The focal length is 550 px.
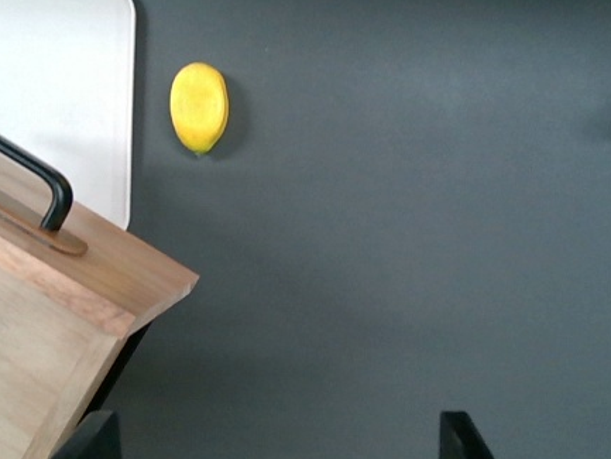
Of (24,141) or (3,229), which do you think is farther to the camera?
(24,141)

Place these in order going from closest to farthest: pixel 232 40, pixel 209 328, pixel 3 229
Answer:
1. pixel 3 229
2. pixel 232 40
3. pixel 209 328

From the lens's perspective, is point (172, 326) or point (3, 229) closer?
point (3, 229)

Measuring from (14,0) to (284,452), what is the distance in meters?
0.550

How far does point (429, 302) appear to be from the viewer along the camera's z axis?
0.573 metres

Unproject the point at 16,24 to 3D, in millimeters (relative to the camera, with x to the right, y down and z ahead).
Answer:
(-293, -207, 549)

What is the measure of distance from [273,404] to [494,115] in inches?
15.10

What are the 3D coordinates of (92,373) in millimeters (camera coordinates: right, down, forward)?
(-113, 76, 287)

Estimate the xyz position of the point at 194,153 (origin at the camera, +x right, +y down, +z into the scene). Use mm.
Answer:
(-114, -78, 561)

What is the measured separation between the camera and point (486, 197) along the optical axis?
1.832ft

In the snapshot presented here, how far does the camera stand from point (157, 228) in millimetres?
571

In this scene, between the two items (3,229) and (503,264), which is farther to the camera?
(503,264)

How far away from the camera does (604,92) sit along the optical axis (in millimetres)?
543

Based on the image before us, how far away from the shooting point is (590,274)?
0.565 metres

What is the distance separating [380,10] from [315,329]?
1.092 feet

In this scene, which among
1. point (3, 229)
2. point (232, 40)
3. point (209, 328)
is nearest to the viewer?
point (3, 229)

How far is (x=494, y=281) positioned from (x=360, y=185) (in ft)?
0.570

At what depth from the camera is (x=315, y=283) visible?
0.574m

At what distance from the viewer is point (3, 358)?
298 millimetres

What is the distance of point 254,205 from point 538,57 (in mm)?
322

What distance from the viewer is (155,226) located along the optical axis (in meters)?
0.571

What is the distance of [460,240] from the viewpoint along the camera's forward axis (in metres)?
0.564

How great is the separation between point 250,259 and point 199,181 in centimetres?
9.6
